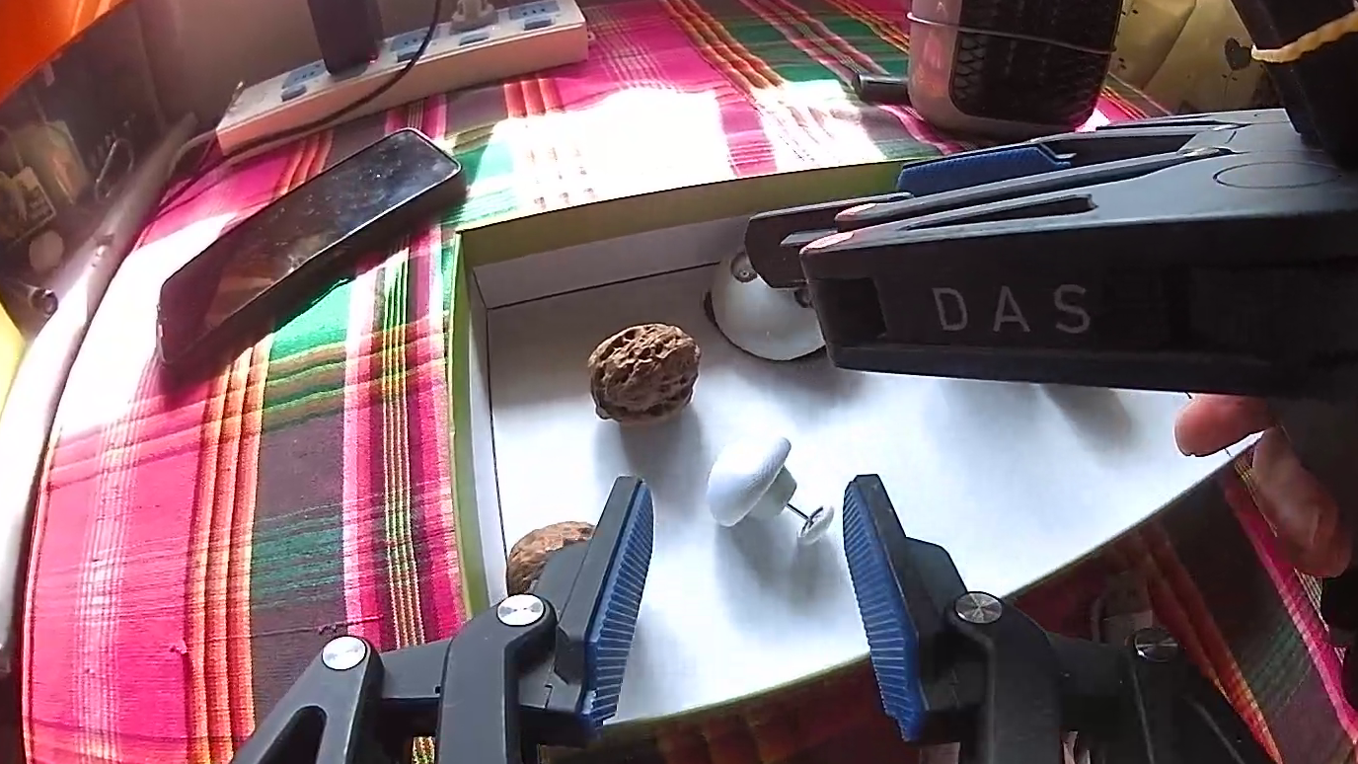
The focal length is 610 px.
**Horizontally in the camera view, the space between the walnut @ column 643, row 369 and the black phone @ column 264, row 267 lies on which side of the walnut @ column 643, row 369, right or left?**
left

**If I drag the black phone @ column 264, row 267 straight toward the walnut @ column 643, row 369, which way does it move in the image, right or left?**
right

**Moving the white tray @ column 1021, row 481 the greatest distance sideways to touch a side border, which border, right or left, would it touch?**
left

